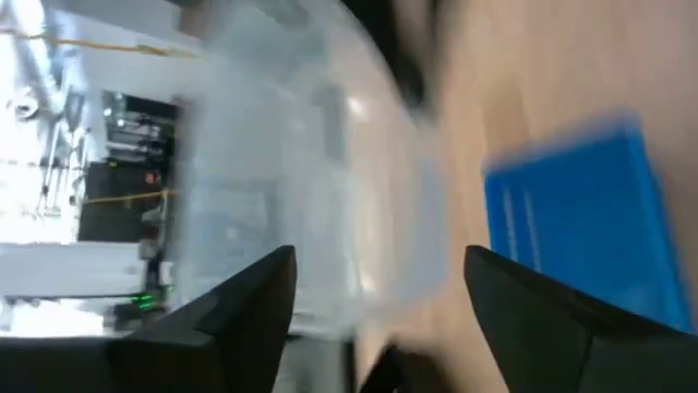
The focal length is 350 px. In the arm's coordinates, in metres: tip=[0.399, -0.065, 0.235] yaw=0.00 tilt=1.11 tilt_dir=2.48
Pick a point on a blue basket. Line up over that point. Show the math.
Blue basket: pixel (575, 211)
Spot straight below the gripper: (674, 271)
Error right in the picture ≈ -0.056 m
Error up in the picture ≈ 0.051 m
Picture right, in the arm's axes = (cos(yaw), sin(yaw)) = (cos(0.00), sin(0.00)) = (1.000, 0.000)
Picture up, in the arm's axes = (-sin(yaw), cos(yaw)) = (0.000, 1.000)
Move = error right × picture right + error up × picture up = -0.056 × (1.000, 0.000) + 0.051 × (0.000, 1.000) = (-0.056, 0.051) m
Goal = tip + move = (0.399, -0.065) + (-0.056, 0.051) = (0.343, -0.014) m
Distance to move = √((-0.056)² + 0.051²) = 0.076 m
Lined up before moving (within 0.02 m)? 0.076 ≥ 0.02, so no
